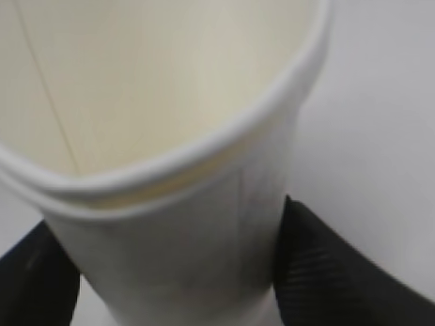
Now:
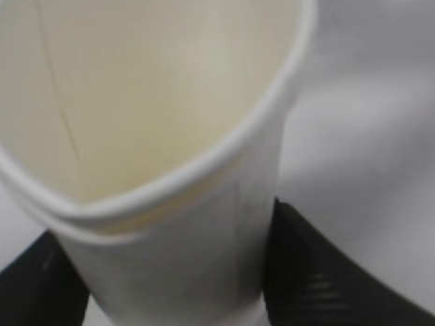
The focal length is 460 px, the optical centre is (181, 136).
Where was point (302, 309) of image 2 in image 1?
on the gripper
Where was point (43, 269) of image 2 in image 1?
on the gripper
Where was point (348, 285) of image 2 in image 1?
on the gripper
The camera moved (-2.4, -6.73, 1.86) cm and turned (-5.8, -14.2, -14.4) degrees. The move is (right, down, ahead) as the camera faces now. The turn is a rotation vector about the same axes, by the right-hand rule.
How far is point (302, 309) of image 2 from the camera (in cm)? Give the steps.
Same point in image 1: it moves with the camera, so can't triangulate
Depth by eye ≈ 9.0 cm
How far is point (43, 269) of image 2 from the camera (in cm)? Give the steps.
Same point in image 1: it moves with the camera, so can't triangulate
Depth by eye ≈ 8.6 cm
